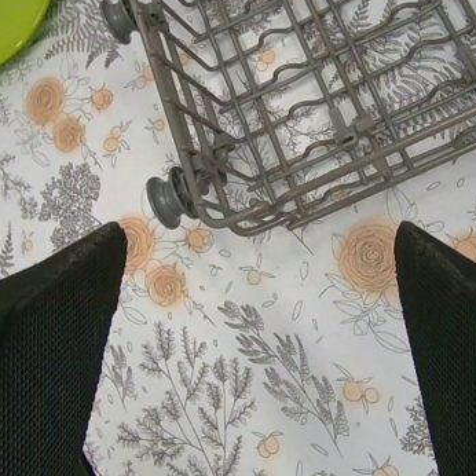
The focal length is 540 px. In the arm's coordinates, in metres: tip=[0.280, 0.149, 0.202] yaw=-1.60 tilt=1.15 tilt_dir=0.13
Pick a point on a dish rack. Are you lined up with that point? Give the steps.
Dish rack: at (359, 6)
Going straight down, the gripper lands at: (369, 272)
Gap right in the image ≈ 0.003 m
Gap up in the image ≈ 0.172 m
Image right, in the arm's axes = (cos(yaw), sin(yaw)) = (cos(-1.60), sin(-1.60)) = (-0.029, -1.000)
Image up, in the arm's axes = (-sin(yaw), cos(yaw)) = (1.000, -0.029)
Move = gap right × image right + gap up × image up = 0.003 × (-0.029, -1.000) + 0.172 × (1.000, -0.029) = (0.172, -0.008) m
New position = tip + move = (0.280, 0.149) + (0.172, -0.008) = (0.452, 0.141) m
Distance to move = √(0.172² + (-0.008)²) = 0.172 m
Lined up (within 0.02 m)? 0.172 ≥ 0.02, so no
